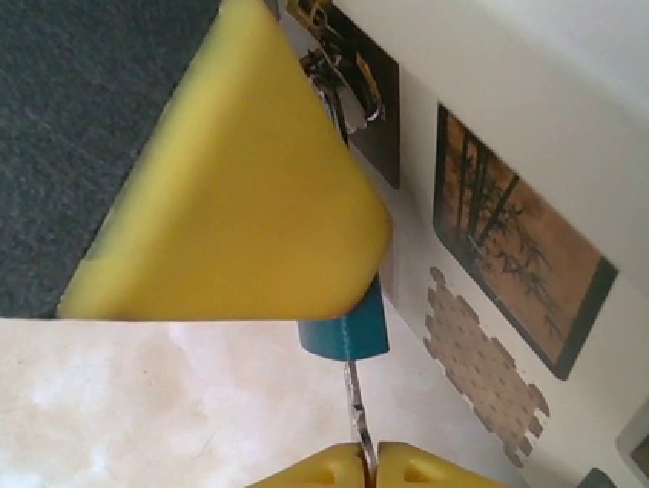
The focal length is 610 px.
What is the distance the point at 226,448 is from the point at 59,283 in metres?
0.102

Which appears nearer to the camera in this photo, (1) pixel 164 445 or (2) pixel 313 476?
(2) pixel 313 476

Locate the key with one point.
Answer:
(356, 402)

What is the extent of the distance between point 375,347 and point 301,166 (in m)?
0.030

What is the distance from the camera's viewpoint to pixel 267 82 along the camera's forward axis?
61 millimetres

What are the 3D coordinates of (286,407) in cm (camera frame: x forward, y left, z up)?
(14.8, 0.9, -4.0)

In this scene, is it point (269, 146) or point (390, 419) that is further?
point (390, 419)

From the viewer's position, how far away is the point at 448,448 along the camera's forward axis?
0.440ft

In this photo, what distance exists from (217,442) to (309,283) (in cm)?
8.9

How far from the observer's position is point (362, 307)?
0.084 meters

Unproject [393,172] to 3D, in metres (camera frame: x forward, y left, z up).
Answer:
(0.090, -0.010, 0.011)

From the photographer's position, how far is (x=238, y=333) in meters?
0.162

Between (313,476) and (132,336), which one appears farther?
(132,336)

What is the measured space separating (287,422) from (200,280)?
0.093m

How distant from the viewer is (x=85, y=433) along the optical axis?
0.158 metres

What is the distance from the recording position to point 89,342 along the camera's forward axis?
6.76 inches

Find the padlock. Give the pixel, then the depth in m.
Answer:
(345, 332), 0.082 m

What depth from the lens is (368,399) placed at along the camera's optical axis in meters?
0.144

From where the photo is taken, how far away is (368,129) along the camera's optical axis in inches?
3.49
